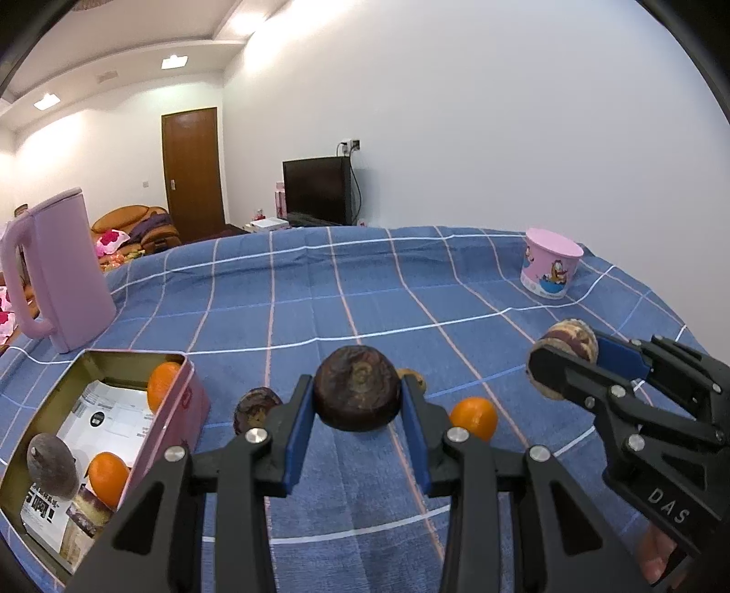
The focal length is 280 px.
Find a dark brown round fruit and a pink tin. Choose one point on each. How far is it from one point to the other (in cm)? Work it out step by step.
Dark brown round fruit: at (356, 382), depth ≈ 11.0 cm
Pink tin: at (551, 260), depth ≈ 32.7 cm
Offset in the image plane ≈ 29.9 cm
Depth offset = 32.7 - 11.0 = 21.7 cm
Distance = sqrt(offset in the image plane^2 + depth offset^2) = sqrt(29.9^2 + 21.7^2) = 36.9 cm
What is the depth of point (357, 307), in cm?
33.4
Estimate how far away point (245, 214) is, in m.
3.32
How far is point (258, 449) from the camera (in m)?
0.07
